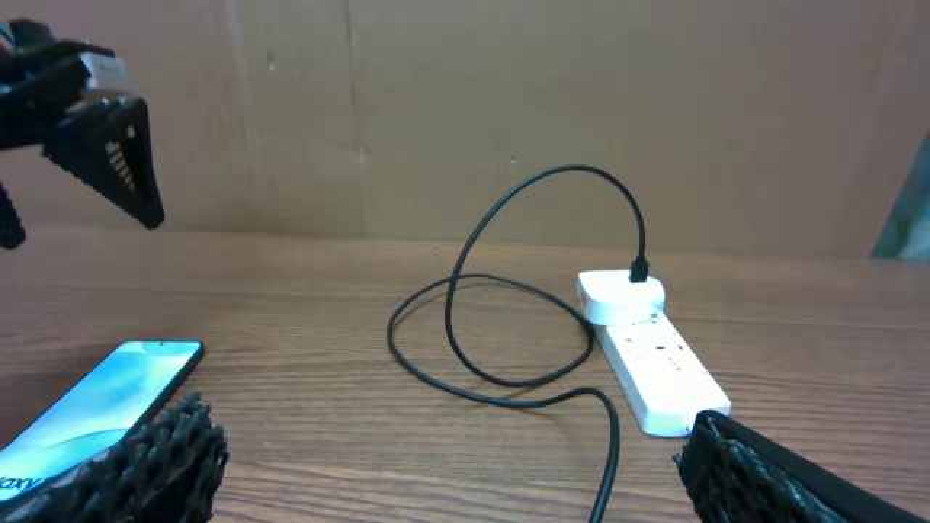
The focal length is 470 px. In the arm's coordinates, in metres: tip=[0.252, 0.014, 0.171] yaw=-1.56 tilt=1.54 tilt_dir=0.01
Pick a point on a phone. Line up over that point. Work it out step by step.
Phone: at (114, 400)
Spot straight below the gripper: below the picture
Gap right in the picture ~ -0.256 m
Gap up in the picture ~ 0.192 m
Picture right, in the arm's axes = (cos(yaw), sin(yaw)) = (cos(-1.56), sin(-1.56)) = (0.011, -1.000)
Picture up, in the arm's axes = (-sin(yaw), cos(yaw)) = (1.000, 0.011)
Move = gap right * picture right + gap up * picture up = -0.256 * (0.011, -1.000) + 0.192 * (1.000, 0.011) = (0.189, 0.258) m
Goal = tip + move = (0.252, 0.014) + (0.189, 0.258) = (0.441, 0.272) m
Distance to move = sqrt(0.189**2 + 0.258**2) = 0.320 m
Lined up before the move (within 0.02 m)? 0.320 >= 0.02, so no
